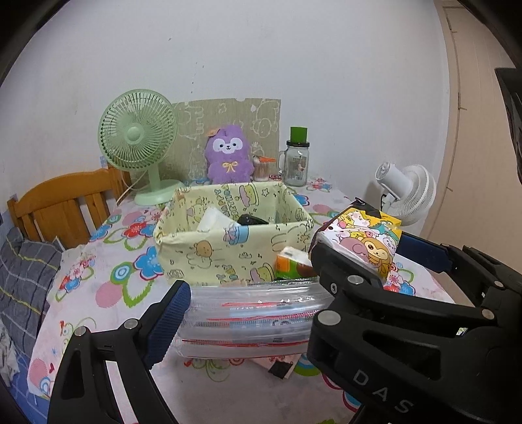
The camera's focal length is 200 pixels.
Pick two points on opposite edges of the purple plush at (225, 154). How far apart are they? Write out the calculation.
Actual size ≈ 13.6 cm
Edge pixels: (205, 157), (249, 152)
Size in pixels = sqrt((249 - 205)^2 + (157 - 152)^2) = 44 px
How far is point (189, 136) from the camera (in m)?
0.605
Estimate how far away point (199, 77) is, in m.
0.502
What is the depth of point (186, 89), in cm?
51.6
